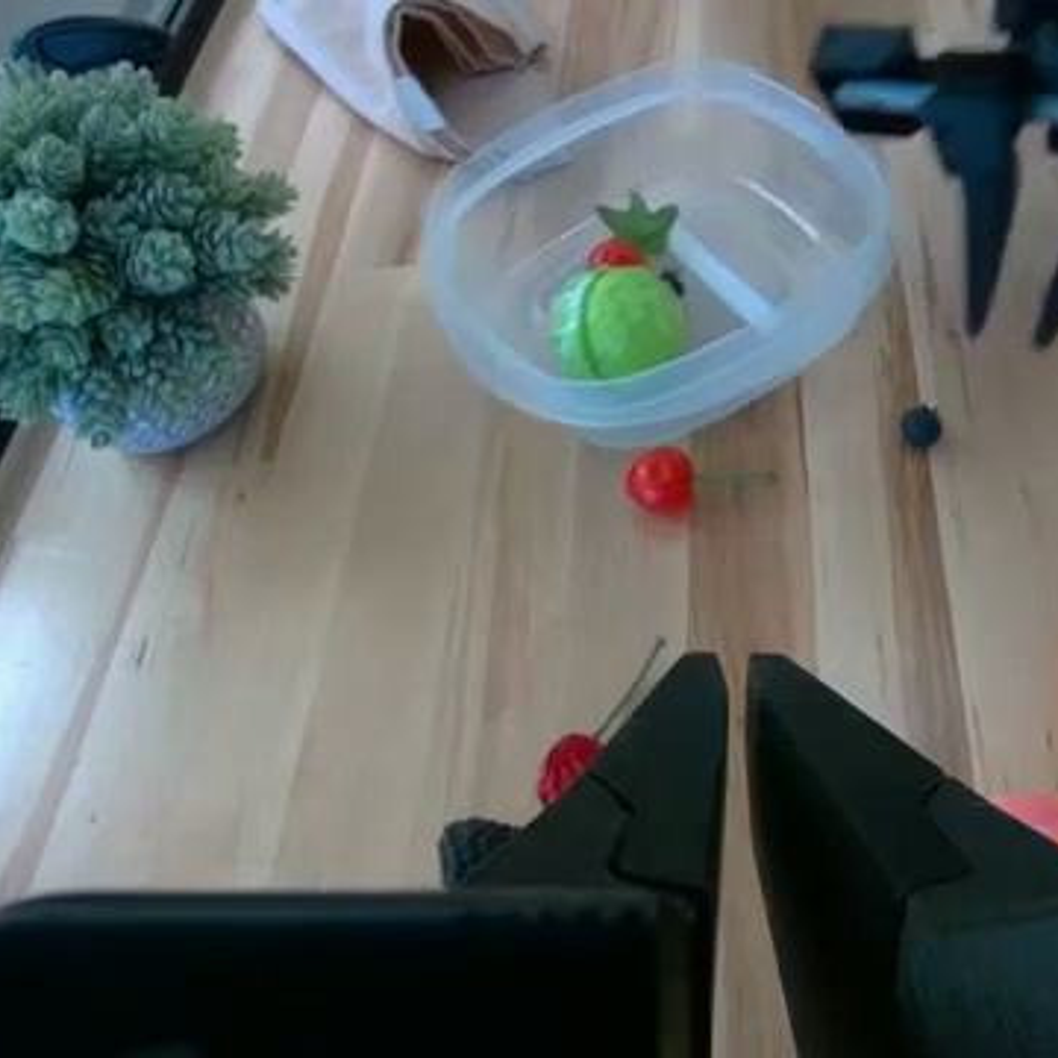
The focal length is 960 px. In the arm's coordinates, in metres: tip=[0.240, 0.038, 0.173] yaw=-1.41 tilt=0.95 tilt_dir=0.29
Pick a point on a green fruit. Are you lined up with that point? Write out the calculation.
Green fruit: pixel (606, 318)
Spot straight below the gripper: (824, 980)
Offset right in the picture ~ -0.057 m
Offset up in the picture ~ 0.223 m
Picture right, in the arm's axes = (cos(yaw), sin(yaw)) = (cos(-1.41), sin(-1.41)) = (0.160, -0.987)
Picture up, in the arm's axes = (-sin(yaw), cos(yaw)) = (0.987, 0.160)
Move = offset right * picture right + offset up * picture up = -0.057 * (0.160, -0.987) + 0.223 * (0.987, 0.160) = (0.211, 0.092) m
Target = tip + move = (0.240, 0.038) + (0.211, 0.092) = (0.451, 0.130) m
Length of the move = sqrt(0.211**2 + 0.092**2) = 0.230 m
Lined up (within 0.02 m)? 0.230 >= 0.02, so no
